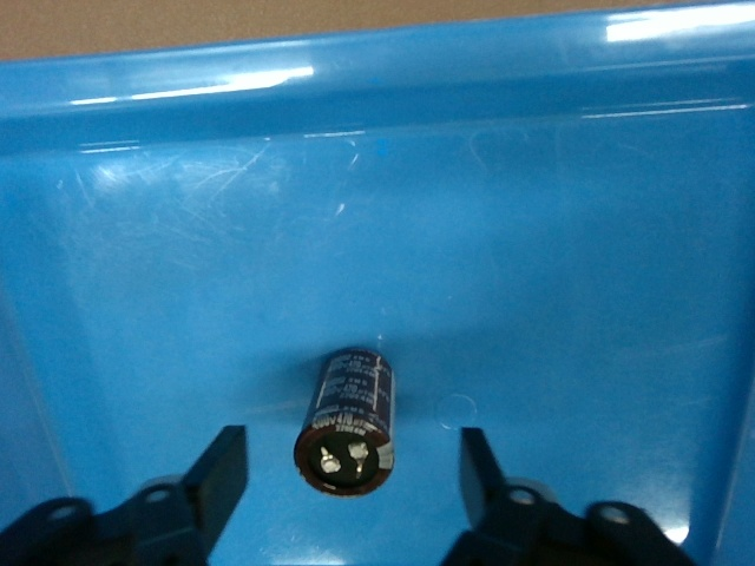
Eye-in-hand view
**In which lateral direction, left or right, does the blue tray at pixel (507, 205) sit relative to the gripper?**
right

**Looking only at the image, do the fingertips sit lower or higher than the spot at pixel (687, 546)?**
higher

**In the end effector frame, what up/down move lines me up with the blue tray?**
up by 9.1 cm

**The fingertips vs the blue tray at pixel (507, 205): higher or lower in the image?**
lower

